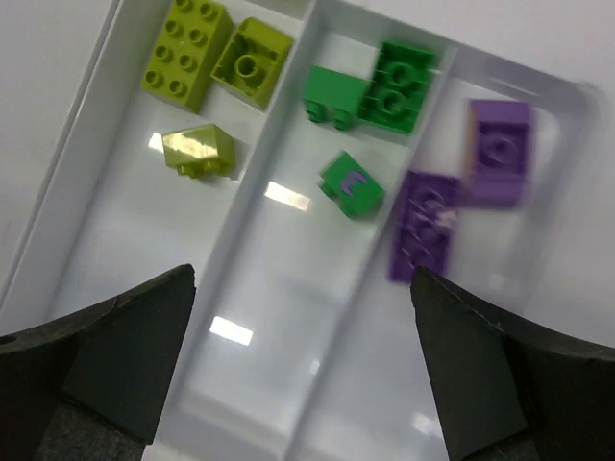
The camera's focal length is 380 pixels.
The surface at (221, 181) — depth? No need to be exact. Answer in a sentence.
Judging by eye, the surface at (221, 181) is 0.24 meters from the camera.

What distance separates the tray @ (259, 206) from the camera? No need to be exact. Answer in a sentence.
From the viewpoint of this photo, the tray @ (259, 206) is 0.24 meters away.

Q: distance between the surface at (589, 309) and the tray @ (259, 206)? No need to be exact. Answer in a sentence.
The distance from the surface at (589, 309) to the tray @ (259, 206) is 0.21 meters.

i need the depth for the surface at (85, 219)
No need to be exact. Answer in a sentence.
Along the camera's viewing axis, the surface at (85, 219) is 0.25 meters out.

Which of the surface at (18, 205) and the surface at (488, 180) is at the front, depth-wise? Answer in a sentence.
Comparing the surface at (18, 205) with the surface at (488, 180), the nearer to the camera is the surface at (488, 180).

